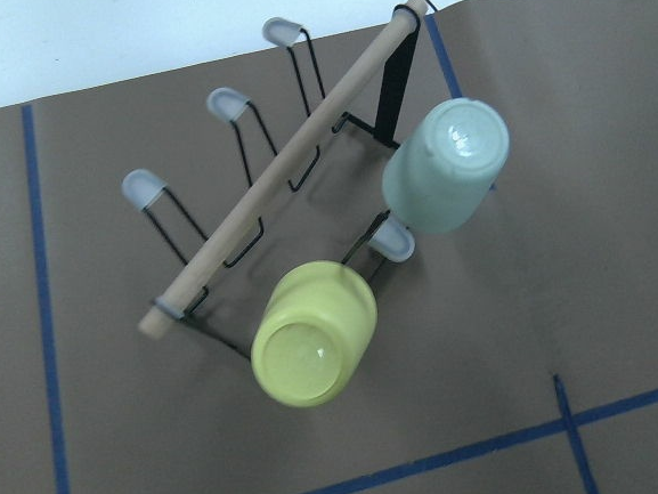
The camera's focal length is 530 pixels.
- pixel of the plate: Plate not visible
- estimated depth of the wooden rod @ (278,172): 30.0 cm
